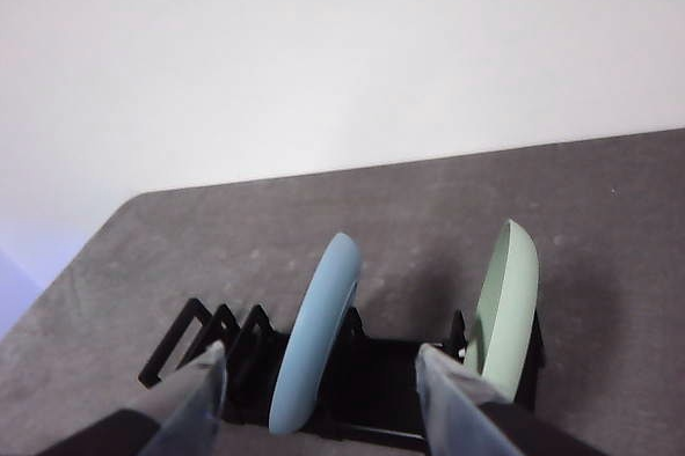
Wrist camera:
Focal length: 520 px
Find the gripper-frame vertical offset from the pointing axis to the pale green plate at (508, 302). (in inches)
2.9 inches down
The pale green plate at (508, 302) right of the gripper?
yes
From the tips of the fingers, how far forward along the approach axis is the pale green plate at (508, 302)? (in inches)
7.3 inches
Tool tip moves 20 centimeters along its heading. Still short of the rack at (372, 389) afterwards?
yes
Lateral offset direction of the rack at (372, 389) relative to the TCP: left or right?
right
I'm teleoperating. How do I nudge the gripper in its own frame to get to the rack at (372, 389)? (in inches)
2.0 inches right; 9.8 inches down; 13.4 inches forward
